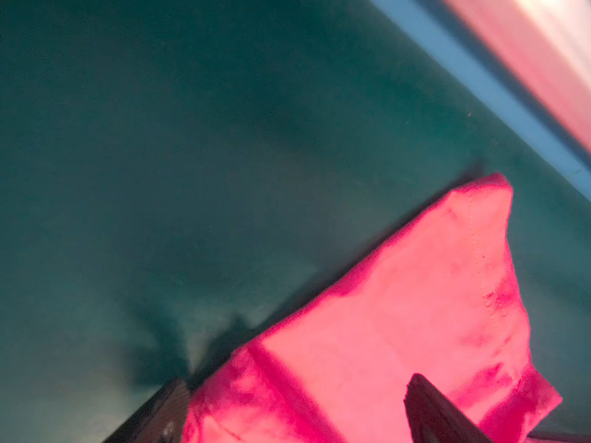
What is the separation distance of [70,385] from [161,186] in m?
0.075

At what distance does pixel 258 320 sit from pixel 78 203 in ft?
0.260

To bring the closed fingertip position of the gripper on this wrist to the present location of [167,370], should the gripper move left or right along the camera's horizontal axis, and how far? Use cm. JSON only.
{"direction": "left", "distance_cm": 5.2}

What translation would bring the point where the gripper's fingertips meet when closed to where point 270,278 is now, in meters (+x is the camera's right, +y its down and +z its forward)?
(-0.011, -0.031, 0.019)

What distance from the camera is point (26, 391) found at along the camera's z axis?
84mm

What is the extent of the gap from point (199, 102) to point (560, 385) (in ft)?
1.012

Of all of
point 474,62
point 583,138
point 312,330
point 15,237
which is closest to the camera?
point 15,237

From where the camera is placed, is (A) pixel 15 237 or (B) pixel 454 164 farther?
(B) pixel 454 164

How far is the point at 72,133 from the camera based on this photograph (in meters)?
0.087

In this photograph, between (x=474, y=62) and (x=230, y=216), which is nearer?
(x=230, y=216)

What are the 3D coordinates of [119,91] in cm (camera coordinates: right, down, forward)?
(-6.3, -4.3, 9.2)

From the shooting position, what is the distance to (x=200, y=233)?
0.101m

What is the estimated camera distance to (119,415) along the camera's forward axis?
0.305 ft

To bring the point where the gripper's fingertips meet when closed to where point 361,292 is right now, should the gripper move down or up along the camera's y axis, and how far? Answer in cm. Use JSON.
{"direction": "up", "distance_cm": 2.1}

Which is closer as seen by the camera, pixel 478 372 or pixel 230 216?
pixel 230 216

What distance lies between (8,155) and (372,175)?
13.9cm

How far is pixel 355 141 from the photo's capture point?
0.402ft

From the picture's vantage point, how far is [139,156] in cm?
9.4

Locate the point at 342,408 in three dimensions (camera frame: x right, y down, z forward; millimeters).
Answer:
(24, 91, 124)

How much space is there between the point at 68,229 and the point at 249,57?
0.091 meters

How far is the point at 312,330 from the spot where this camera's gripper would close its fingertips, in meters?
0.028

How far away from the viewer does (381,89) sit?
0.127m

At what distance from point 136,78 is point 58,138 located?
33 mm

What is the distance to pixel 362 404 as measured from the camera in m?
0.128

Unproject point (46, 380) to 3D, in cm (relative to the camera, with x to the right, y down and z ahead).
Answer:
(-8.8, 5.2, 8.5)

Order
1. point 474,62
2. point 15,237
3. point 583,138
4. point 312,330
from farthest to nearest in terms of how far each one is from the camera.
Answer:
point 583,138
point 474,62
point 312,330
point 15,237

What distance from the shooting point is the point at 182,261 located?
0.099 meters
